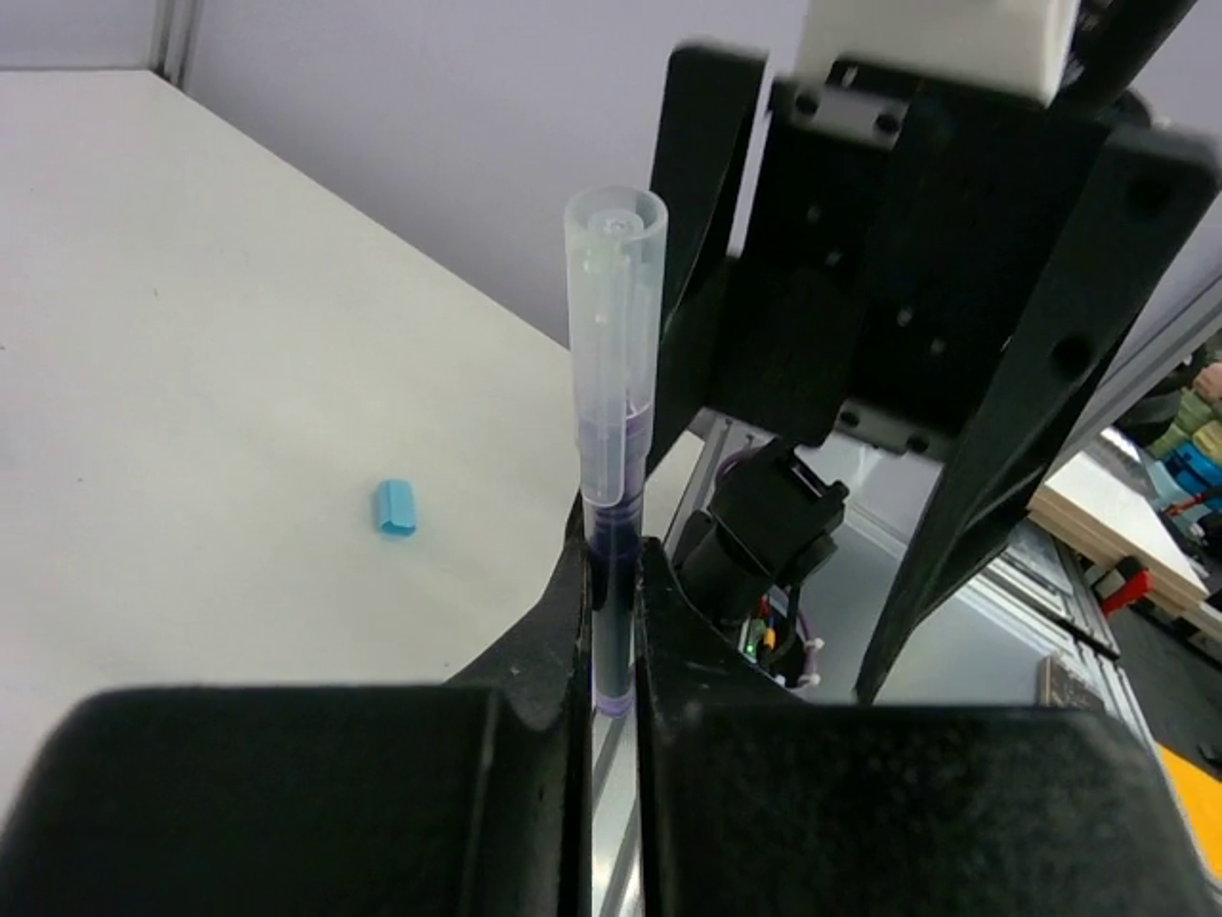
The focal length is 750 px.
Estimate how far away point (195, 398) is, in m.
0.488
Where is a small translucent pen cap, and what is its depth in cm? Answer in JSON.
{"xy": [613, 224], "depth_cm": 8.5}
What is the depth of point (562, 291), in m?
0.833
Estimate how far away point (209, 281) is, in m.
0.581
